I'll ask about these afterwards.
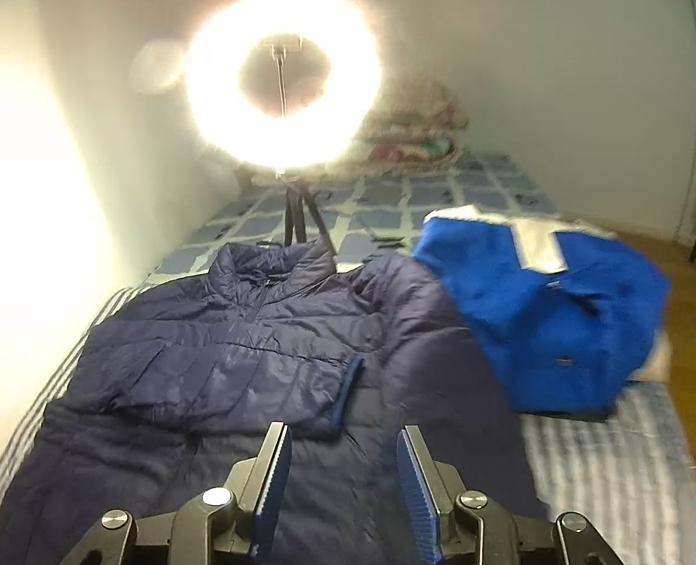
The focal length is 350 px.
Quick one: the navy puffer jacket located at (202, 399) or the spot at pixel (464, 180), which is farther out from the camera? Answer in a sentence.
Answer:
I think the spot at pixel (464, 180).
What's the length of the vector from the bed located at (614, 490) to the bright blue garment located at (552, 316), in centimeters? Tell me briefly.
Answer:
approx 19.1 cm
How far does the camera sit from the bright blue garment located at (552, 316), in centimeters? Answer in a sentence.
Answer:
Its depth is about 31.1 cm.
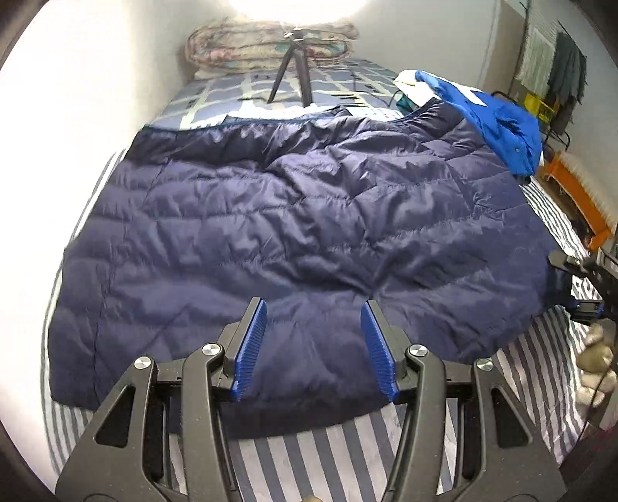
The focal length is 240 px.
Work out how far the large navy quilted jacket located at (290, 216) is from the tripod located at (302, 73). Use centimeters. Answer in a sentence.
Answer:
I'd say 35.1 cm.
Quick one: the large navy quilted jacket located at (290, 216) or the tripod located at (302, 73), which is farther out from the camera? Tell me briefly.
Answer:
Looks like the tripod.
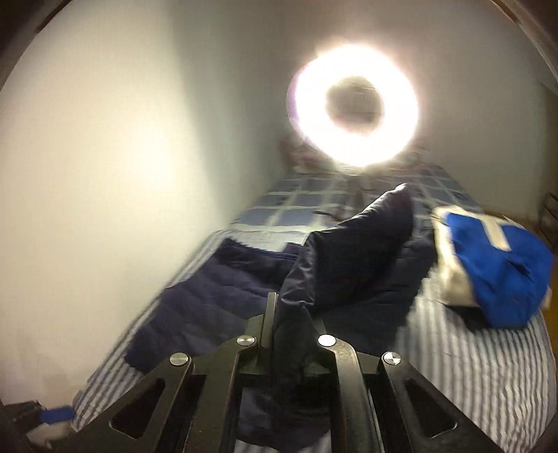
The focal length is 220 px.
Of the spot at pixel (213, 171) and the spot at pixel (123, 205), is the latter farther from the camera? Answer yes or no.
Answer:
No.
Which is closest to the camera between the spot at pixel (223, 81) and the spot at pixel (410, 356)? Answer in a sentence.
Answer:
That would be the spot at pixel (410, 356).
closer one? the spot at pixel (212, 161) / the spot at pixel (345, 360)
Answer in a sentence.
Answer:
The closer one is the spot at pixel (345, 360).
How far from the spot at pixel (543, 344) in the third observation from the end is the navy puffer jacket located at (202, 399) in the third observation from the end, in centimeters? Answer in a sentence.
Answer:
It's about 36.4 cm.
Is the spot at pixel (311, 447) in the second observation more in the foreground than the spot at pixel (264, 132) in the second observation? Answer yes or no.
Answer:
Yes.
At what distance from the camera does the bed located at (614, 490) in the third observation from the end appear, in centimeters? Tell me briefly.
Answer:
21.5 cm.
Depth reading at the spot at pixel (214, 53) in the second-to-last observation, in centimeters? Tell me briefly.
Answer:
Somewhere near 65.7 cm.
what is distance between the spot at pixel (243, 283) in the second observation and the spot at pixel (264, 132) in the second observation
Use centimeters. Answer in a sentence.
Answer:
That's roughly 20.5 cm.
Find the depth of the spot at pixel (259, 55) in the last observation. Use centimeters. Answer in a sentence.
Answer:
It's about 72.9 cm away.
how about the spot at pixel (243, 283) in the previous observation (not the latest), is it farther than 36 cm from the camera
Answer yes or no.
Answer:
No.
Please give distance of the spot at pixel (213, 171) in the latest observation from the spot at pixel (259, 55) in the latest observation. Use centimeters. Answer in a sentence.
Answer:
The distance is about 66.0 cm.
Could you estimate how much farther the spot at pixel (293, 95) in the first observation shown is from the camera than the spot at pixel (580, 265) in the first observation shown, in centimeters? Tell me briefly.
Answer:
About 13.2 cm further away.
